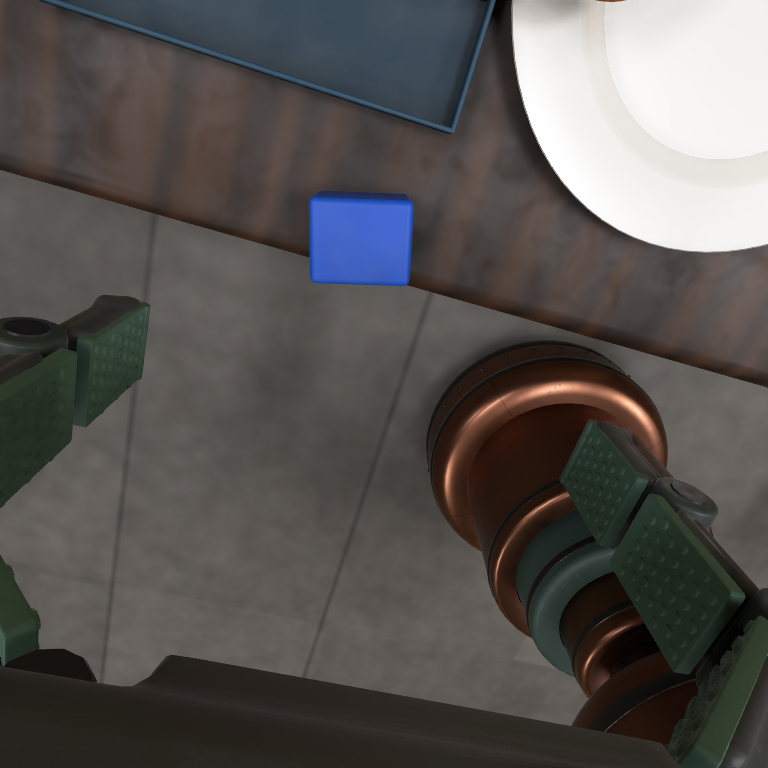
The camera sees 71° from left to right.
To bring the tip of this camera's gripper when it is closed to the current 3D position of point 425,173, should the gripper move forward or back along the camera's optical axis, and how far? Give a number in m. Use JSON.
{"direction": "forward", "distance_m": 0.171}

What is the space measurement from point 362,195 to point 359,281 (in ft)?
0.166

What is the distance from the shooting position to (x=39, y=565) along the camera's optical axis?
1.480m

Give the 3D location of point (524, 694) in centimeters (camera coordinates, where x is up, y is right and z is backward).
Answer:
(-99.3, 44.9, -172.9)

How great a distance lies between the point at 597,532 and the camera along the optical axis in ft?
0.506

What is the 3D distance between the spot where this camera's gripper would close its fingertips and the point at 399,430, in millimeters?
1164

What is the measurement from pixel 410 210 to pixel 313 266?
0.213ft

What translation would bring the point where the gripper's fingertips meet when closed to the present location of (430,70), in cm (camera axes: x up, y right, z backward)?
(18.6, 3.1, -14.3)

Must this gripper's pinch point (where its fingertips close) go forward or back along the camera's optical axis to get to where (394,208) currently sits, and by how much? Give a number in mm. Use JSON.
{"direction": "forward", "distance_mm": 136}

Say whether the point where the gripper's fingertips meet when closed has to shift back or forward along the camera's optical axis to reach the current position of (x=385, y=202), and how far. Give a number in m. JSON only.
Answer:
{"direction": "forward", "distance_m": 0.135}

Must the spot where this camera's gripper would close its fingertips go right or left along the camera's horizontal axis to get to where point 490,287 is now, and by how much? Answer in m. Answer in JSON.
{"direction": "right", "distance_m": 0.077}

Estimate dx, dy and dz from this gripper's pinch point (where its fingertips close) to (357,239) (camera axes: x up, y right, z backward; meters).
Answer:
(0.088, -0.011, -0.142)

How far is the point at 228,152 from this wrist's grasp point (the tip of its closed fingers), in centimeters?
23.9

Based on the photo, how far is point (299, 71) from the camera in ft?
1.025

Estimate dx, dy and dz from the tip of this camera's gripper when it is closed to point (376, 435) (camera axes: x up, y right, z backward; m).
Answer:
(-0.123, -0.014, -1.162)

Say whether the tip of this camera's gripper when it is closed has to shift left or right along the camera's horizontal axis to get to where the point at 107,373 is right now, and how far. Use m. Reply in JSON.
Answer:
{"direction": "left", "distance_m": 0.067}

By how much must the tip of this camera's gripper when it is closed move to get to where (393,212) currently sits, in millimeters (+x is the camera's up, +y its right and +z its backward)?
(102, 9, -137)

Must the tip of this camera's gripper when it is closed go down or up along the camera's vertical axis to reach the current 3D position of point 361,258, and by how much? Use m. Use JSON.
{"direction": "up", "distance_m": 0.078}

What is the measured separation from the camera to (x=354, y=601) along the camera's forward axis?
1554 millimetres

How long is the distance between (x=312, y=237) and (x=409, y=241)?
0.184 feet
